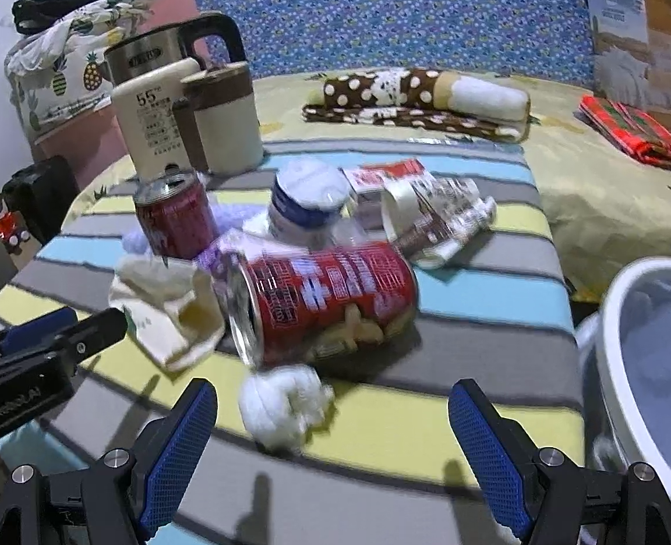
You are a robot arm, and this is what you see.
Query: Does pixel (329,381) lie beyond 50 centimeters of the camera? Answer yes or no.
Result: No.
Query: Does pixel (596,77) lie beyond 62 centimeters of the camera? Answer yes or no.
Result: Yes.
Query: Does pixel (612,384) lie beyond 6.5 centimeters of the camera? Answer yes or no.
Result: Yes.
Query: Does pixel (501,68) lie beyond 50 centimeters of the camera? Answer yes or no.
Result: Yes.
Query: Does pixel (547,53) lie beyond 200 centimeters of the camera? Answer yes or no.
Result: No.
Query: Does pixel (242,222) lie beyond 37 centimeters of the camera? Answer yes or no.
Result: No.
